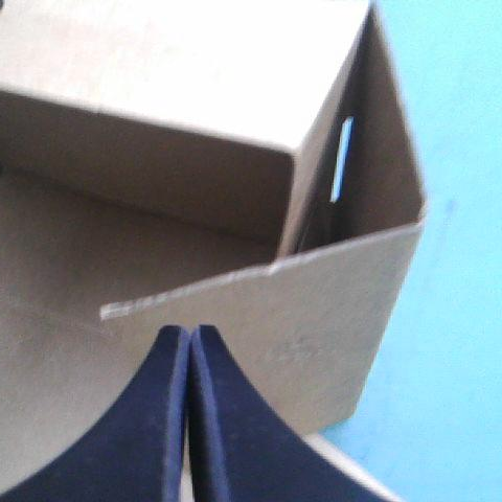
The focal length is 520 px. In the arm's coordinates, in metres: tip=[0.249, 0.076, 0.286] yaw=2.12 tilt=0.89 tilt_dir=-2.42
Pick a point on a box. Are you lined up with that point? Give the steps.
Box: pixel (168, 230)
Spot straight below the gripper: (254, 455)
Error right in the picture ≈ -0.055 m
Error up in the picture ≈ 0.154 m
Picture right, in the arm's axes = (cos(yaw), sin(yaw)) = (cos(2.12), sin(2.12)) = (-0.522, 0.853)
Picture up, in the arm's axes = (-sin(yaw), cos(yaw)) = (-0.853, -0.522)
Move = error right × picture right + error up × picture up = -0.055 × (-0.522, 0.853) + 0.154 × (-0.853, -0.522) = (-0.103, -0.127) m
New position = tip + move = (0.249, 0.076) + (-0.103, -0.127) = (0.146, -0.051) m
Length of the move = √((-0.103)² + (-0.127)²) = 0.164 m
Lined up (within 0.02 m)? 0.164 ≥ 0.02, so no
